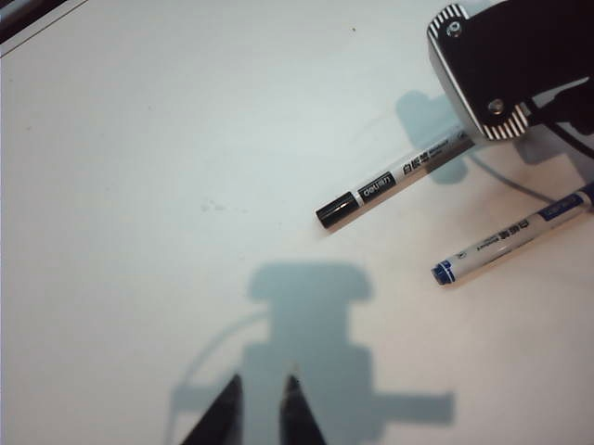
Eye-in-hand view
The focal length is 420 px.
closer to camera: the surface at <297, 282> or the surface at <83, 143>? Answer in JSON.
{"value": "surface at <297, 282>"}
What's the camera's distance to the surface at <242, 59> (cm)? Answer in JSON.
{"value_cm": 38.1}
Does the surface at <429, 344> appear closer to the camera than the surface at <225, 410> in this picture? Answer in JSON.
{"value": false}
How far into the scene is the surface at <153, 33>, counting from the camera (cm)? Answer in JSON.
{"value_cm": 40.7}
What's the depth of the surface at <175, 183> in this frame (cm)? Answer in JSON.
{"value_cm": 36.6}
The surface at <242, 59> from the surface at <83, 143>, distance (cm)? Answer in JSON.
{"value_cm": 16.7}
